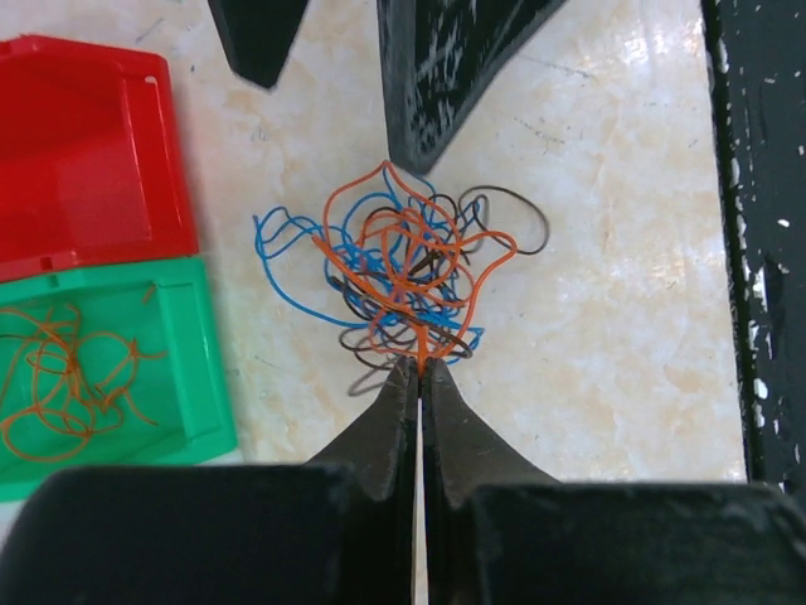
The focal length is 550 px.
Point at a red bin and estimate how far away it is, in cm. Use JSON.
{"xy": [33, 182], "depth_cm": 36.9}
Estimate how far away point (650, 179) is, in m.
0.31
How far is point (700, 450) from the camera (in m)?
0.32
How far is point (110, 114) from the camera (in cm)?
34.9
